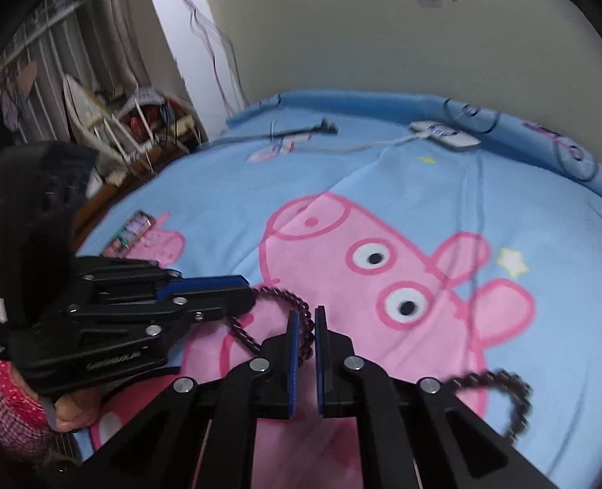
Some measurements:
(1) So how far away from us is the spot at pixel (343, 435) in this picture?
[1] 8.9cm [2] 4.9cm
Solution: 1
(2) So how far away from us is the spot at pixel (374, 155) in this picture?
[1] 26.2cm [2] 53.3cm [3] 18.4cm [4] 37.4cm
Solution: 1
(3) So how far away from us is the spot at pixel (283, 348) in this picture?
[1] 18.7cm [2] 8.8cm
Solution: 2
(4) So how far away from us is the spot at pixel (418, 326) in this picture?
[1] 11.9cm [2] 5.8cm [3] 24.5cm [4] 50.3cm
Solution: 1
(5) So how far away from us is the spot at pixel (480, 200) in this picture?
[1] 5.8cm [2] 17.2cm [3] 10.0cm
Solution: 2
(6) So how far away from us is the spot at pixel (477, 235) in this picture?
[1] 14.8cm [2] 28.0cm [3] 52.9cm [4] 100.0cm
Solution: 1
